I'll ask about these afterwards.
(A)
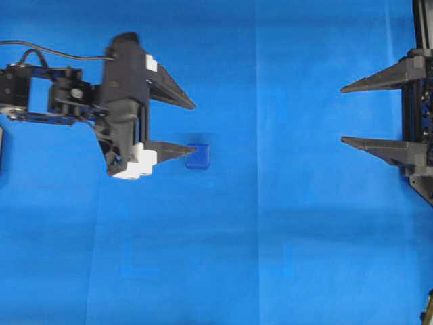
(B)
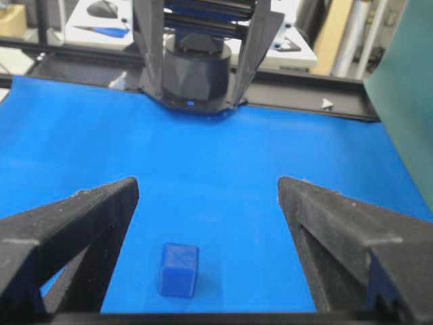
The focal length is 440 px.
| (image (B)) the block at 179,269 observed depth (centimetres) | 43.9 |
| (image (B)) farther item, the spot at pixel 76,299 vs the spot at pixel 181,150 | spot at pixel 181,150 |
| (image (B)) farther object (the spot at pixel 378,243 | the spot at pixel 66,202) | spot at pixel 66,202 |
